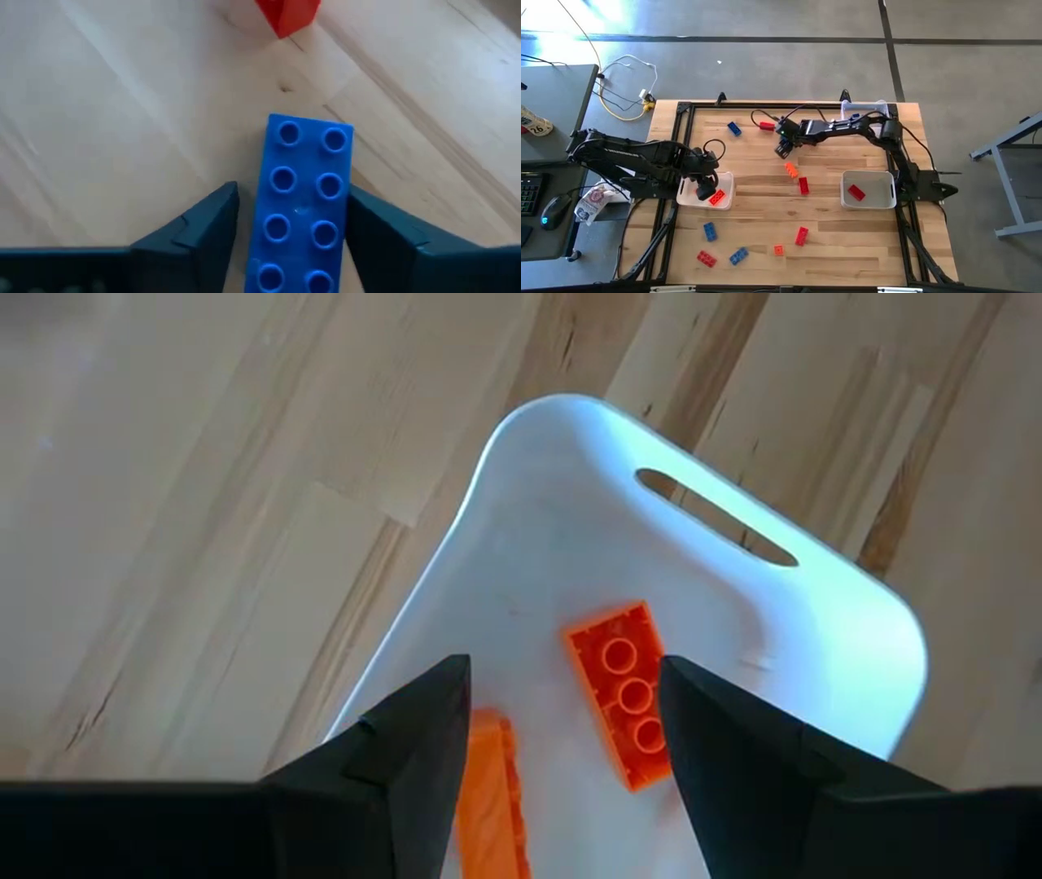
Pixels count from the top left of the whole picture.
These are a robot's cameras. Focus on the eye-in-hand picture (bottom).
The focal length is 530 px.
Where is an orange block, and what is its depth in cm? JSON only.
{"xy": [622, 693], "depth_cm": 19.5}
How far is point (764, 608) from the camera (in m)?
0.207
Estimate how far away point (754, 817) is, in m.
0.071
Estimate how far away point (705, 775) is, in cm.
8.5
